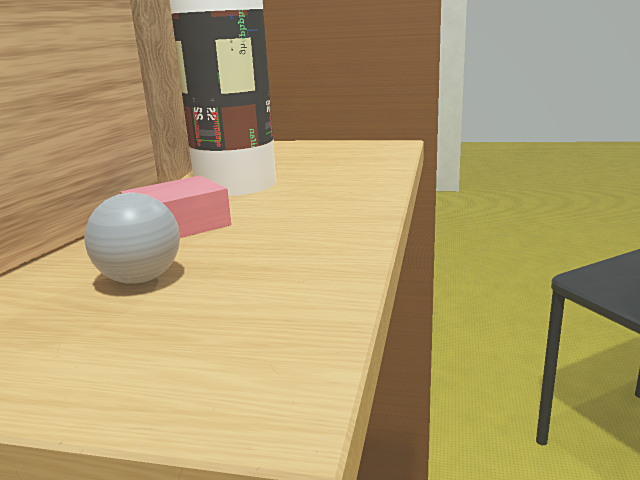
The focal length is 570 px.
Prompt: Which one's further back, the surface at (119, 72) or the ball seen at (132, 238)? Answer in a sentence.
Response: The surface at (119, 72) sits farther back.

Prompt: Check if the surface at (261, 41) is closer to camera than the surface at (484, 167). Answer yes or no.
Response: yes

Prompt: Distance of the surface at (556, 403) from the lens in cm? Answer in a sentence.
Response: Its depth is about 160.9 centimetres.

Prompt: please estimate depth for the surface at (415, 382)
In cm, please. Tell me briefly.
Response: Estimated at 109.8 centimetres.

Prompt: How far does the camera sit from the surface at (594, 145) in cm? Tell me briefly.
Response: About 447.5 centimetres from the camera.

